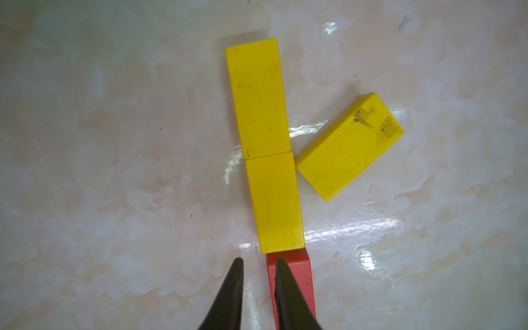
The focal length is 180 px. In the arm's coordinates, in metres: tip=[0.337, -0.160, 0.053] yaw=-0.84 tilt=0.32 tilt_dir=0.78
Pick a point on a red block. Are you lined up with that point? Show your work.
Red block: at (302, 274)
Spot straight below the gripper: (261, 238)
Error right in the picture ≈ 0.027 m
Error up in the picture ≈ -0.023 m
Picture right, in the arm's axes = (cos(yaw), sin(yaw)) = (cos(-0.84), sin(-0.84)) = (0.667, -0.745)
Picture up, in the arm's axes = (-sin(yaw), cos(yaw)) = (0.745, 0.667)
Move = error right × picture right + error up × picture up = 0.027 × (0.667, -0.745) + (-0.023) × (0.745, 0.667) = (0.001, -0.035) m
Goal = tip + move = (0.337, -0.160) + (0.001, -0.035) = (0.338, -0.195) m
Distance to move = √(0.001² + (-0.035)²) = 0.035 m
Lined up (within 0.02 m)? 0.035 ≥ 0.02, so no
